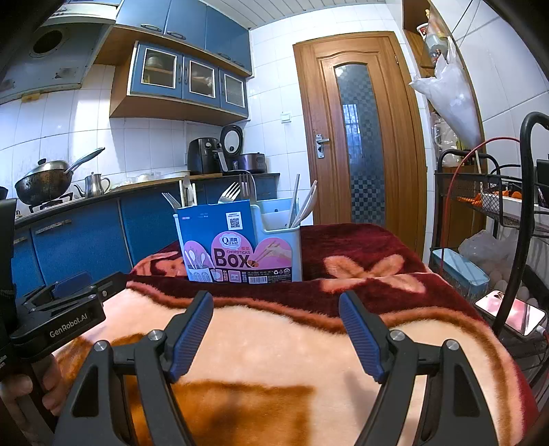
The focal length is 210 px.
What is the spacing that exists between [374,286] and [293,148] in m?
1.489

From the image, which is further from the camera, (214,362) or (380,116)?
(380,116)

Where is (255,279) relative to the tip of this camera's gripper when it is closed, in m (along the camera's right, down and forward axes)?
(-0.029, 0.021, 0.160)

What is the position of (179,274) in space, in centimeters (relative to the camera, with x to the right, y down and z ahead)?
(-18.8, 7.2, 37.9)

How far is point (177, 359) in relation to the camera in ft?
0.210

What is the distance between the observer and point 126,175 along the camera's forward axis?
3.330 ft

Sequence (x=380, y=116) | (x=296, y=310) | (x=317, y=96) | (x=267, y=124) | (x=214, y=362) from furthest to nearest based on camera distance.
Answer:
(x=267, y=124)
(x=317, y=96)
(x=380, y=116)
(x=296, y=310)
(x=214, y=362)

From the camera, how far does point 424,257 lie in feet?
4.124

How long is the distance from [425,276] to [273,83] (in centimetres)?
179.2

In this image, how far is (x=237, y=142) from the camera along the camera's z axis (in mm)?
1630

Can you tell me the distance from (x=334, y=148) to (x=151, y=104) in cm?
125.4

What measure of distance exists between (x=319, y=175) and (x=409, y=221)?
0.735 metres

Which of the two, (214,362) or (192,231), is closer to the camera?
(214,362)

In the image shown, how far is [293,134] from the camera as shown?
4.878 feet

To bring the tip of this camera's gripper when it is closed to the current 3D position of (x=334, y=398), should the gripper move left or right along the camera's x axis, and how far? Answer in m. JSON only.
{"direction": "right", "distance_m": 0.039}

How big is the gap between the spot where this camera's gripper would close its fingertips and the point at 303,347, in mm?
71

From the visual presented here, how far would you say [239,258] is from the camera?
28.2 cm

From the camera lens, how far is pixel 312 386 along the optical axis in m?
0.121

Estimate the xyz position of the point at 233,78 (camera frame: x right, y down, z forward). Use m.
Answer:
(-0.342, -1.309, 1.339)

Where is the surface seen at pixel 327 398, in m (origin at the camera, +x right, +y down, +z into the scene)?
(0.035, 0.108, 0.109)

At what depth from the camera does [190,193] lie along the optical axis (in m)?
0.341

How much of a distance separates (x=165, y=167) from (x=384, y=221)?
5.231ft

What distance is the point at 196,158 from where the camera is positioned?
4.031ft

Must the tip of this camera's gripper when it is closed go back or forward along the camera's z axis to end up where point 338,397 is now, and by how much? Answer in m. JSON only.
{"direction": "back", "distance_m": 0.022}

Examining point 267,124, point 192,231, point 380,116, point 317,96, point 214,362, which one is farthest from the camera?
point 267,124

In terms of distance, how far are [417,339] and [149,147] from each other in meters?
1.555

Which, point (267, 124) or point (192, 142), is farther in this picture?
point (267, 124)
